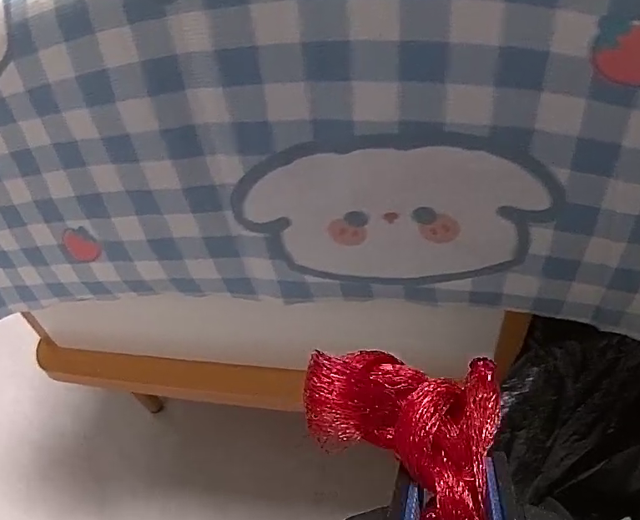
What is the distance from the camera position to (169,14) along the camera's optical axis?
152 millimetres

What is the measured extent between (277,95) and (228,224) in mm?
70

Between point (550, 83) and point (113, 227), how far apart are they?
0.196 metres

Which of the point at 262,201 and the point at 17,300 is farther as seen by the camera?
the point at 17,300

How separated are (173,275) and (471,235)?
0.483 ft

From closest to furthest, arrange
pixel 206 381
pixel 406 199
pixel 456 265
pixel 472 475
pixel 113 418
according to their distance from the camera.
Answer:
pixel 472 475 → pixel 406 199 → pixel 456 265 → pixel 206 381 → pixel 113 418

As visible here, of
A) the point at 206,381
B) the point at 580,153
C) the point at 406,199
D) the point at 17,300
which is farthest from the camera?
the point at 206,381

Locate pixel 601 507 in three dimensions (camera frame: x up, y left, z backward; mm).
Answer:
(-207, -232, -349)

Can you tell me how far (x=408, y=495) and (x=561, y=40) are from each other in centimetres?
13.1

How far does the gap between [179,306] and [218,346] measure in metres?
0.047

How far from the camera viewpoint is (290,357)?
358 mm

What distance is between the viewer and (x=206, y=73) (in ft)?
0.548

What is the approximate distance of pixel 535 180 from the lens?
0.171 m

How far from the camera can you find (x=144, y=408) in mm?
561

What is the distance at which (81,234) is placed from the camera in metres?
0.242

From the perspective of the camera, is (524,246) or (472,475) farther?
(524,246)

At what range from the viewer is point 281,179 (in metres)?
0.197

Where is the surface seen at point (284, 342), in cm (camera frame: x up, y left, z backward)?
(-5.5, 2.5, -34.5)

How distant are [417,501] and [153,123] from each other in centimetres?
16.0

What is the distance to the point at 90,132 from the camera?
0.634ft

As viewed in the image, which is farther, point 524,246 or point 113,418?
point 113,418

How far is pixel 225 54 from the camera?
0.526ft

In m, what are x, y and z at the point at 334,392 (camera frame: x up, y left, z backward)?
(-0.029, -0.003, -0.111)
